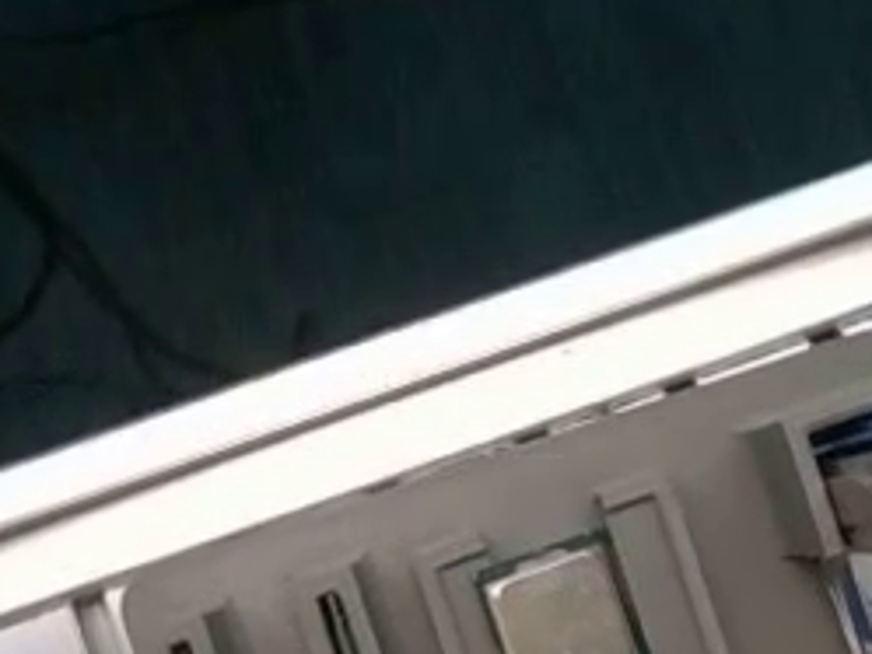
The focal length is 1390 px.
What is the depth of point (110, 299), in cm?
118.3
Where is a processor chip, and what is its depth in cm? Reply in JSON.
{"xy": [555, 599], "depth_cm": 33.6}
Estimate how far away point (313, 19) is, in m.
1.195
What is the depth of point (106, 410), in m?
1.181
